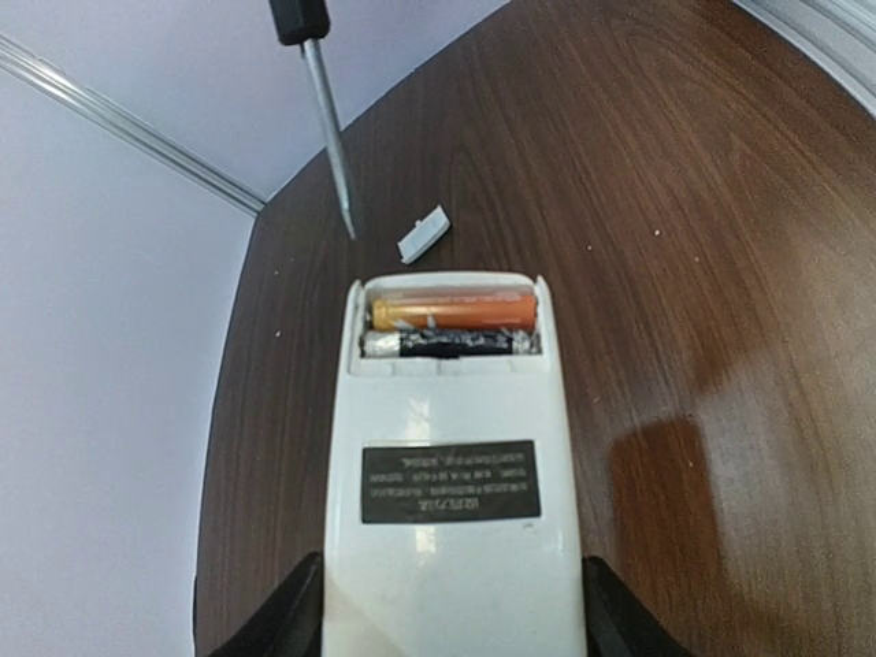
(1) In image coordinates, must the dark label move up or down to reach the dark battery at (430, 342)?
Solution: Up.
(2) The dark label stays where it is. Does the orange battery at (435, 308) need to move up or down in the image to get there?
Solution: Down.
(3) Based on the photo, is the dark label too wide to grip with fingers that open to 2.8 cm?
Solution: Nope.
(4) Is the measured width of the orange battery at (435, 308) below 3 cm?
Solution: Yep.
